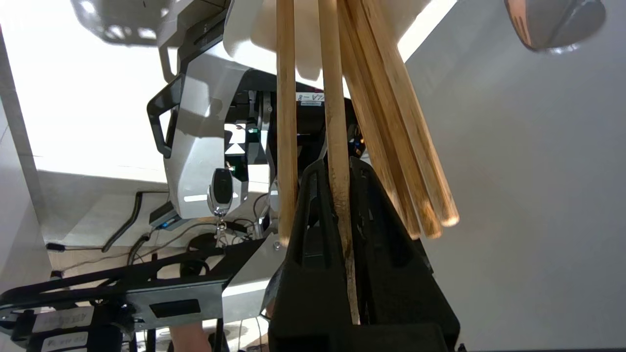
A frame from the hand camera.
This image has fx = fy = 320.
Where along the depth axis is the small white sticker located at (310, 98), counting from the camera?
58.7 cm
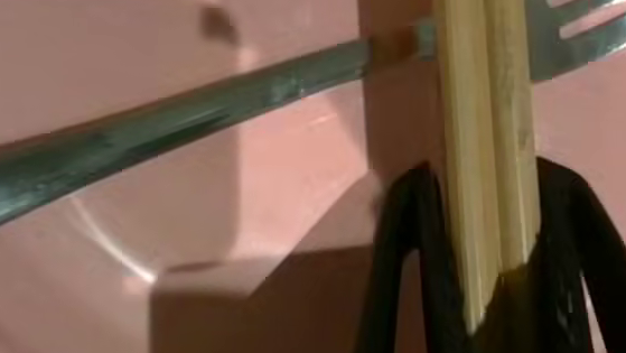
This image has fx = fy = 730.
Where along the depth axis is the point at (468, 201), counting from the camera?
10.5 cm
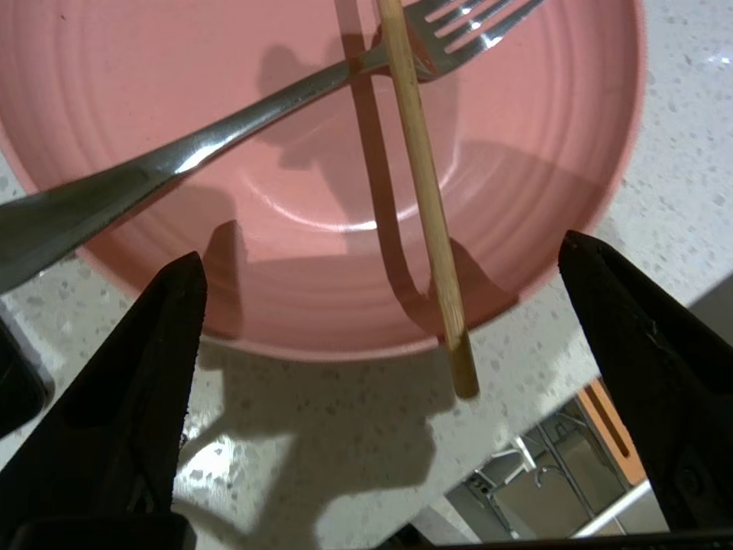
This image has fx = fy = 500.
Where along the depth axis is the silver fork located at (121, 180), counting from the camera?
13.2 cm
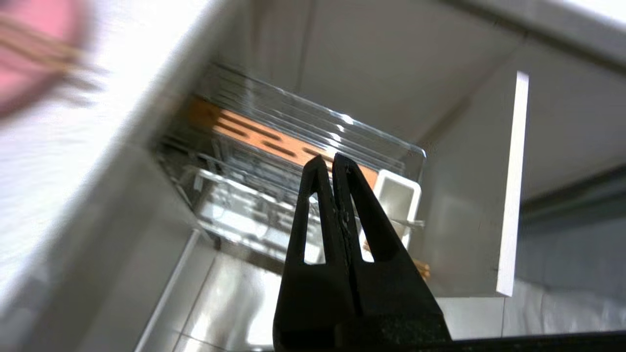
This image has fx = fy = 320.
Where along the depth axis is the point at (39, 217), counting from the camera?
18.9 cm
